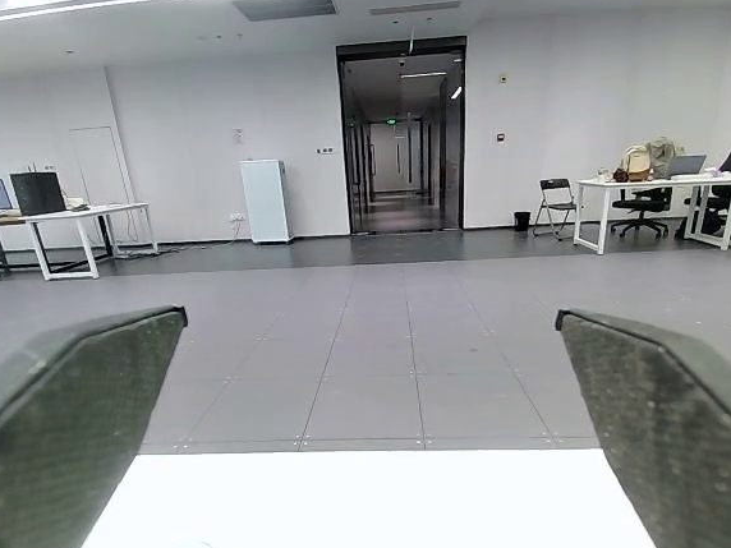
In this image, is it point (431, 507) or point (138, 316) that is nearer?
point (138, 316)

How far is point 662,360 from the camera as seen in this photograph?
0.195ft

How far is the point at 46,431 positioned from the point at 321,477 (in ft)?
1.262

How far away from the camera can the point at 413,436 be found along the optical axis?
1513mm

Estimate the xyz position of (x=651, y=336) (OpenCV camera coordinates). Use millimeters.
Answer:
(48, 10, 64)

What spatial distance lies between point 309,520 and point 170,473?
17.4 centimetres

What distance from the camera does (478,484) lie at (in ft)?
1.201

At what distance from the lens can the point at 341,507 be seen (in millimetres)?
353

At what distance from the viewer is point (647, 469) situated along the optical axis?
6.2cm

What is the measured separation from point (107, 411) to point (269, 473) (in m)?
0.387

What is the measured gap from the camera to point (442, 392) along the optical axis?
177.9cm

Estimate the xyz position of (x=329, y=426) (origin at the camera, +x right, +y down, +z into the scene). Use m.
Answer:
(-0.153, 0.643, 1.611)

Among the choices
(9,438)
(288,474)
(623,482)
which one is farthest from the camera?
(288,474)

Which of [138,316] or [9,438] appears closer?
[9,438]

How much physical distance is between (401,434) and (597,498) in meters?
1.267

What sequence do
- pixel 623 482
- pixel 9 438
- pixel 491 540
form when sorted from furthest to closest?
1. pixel 491 540
2. pixel 623 482
3. pixel 9 438

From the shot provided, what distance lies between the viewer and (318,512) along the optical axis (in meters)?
0.350

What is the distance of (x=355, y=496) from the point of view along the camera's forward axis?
365 millimetres

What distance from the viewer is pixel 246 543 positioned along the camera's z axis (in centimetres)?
32.4

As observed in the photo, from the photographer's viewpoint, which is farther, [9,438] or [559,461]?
[559,461]

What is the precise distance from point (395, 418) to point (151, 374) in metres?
1.670

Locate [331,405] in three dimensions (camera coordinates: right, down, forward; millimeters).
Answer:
(-154, 600, 1739)
